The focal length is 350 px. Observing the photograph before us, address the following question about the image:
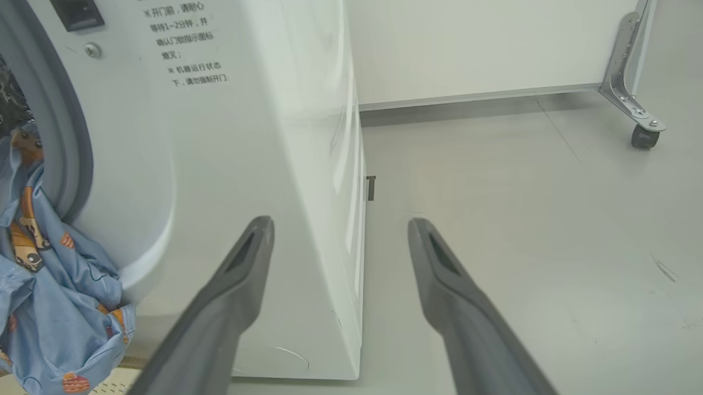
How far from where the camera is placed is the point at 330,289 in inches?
10.97

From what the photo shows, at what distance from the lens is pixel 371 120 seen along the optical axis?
0.902 metres

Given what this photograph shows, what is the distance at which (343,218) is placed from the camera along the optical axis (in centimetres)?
35.6

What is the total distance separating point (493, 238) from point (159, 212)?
1.665 feet

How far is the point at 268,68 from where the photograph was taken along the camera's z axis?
0.159m

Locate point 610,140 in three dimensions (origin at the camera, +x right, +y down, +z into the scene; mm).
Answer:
(526, -116, 731)

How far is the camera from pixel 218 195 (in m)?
0.208

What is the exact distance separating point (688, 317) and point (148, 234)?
0.634 meters

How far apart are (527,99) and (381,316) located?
0.688 metres

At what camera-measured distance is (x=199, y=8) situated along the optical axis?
0.451 ft

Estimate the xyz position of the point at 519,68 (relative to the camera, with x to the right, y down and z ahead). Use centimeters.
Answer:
(34.7, -26.6, 73.6)

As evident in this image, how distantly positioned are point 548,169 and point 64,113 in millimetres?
742

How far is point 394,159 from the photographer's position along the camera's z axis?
76.7 cm

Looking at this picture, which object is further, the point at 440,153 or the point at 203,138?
the point at 440,153

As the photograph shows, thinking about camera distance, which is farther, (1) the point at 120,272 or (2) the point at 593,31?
(2) the point at 593,31

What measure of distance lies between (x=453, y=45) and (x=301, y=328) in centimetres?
62.2

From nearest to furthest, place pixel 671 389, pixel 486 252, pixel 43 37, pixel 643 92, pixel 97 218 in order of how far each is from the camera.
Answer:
pixel 43 37 → pixel 97 218 → pixel 671 389 → pixel 486 252 → pixel 643 92

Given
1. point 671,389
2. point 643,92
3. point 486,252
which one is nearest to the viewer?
point 671,389

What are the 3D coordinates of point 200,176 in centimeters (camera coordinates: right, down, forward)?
(-8.9, -1.3, 19.7)

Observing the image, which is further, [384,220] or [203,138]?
[384,220]

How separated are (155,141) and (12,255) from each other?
6.03 inches

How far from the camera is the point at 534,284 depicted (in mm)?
515

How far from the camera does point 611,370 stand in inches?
16.62
